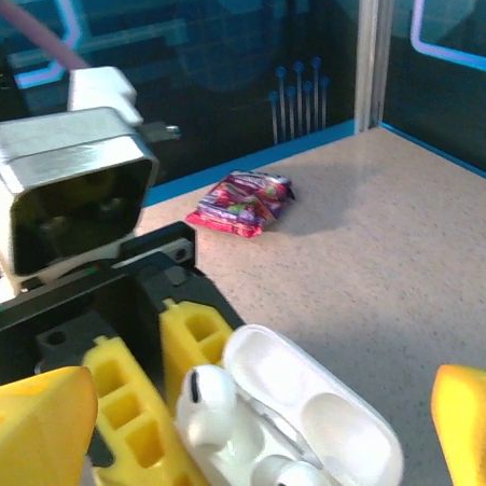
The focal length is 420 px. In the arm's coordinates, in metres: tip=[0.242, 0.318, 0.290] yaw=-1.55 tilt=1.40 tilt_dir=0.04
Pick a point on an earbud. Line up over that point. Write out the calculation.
Earbud: pixel (278, 470)
Going straight down, the gripper lands at: (271, 457)
Gap right in the image ≈ 0.001 m
Gap up in the image ≈ -0.004 m
Image right, in the arm's axes = (cos(yaw), sin(yaw)) = (cos(-1.55), sin(-1.55)) = (0.021, -1.000)
Image up, in the arm's axes = (-sin(yaw), cos(yaw)) = (1.000, 0.021)
Move = gap right · image right + gap up · image up = 0.001 · (0.021, -1.000) + (-0.004) · (1.000, 0.021) = (-0.004, -0.001) m
New position = tip + move = (0.242, 0.318) + (-0.004, -0.001) = (0.238, 0.317) m
Length of the move = √((-0.004)² + (-0.001)²) = 0.004 m
Lined up before the move (within 0.02 m)? 0.004 < 0.02, so yes
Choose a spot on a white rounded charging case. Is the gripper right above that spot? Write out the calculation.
White rounded charging case: pixel (357, 447)
Going straight down, the gripper lands at: (271, 457)
Gap right in the image ≈ 0.022 m
Gap up in the image ≈ 0.001 m
Image right, in the arm's axes = (cos(yaw), sin(yaw)) = (cos(-1.55), sin(-1.55)) = (0.021, -1.000)
Image up, in the arm's axes = (-sin(yaw), cos(yaw)) = (1.000, 0.021)
Move = gap right · image right + gap up · image up = 0.022 · (0.021, -1.000) + 0.001 · (1.000, 0.021) = (0.001, -0.022) m
New position = tip + move = (0.242, 0.318) + (0.001, -0.022) = (0.243, 0.296) m
Length of the move = √(0.001² + (-0.022)²) = 0.022 m
Lined up (within 0.02 m)? 0.022 ≥ 0.02, so no
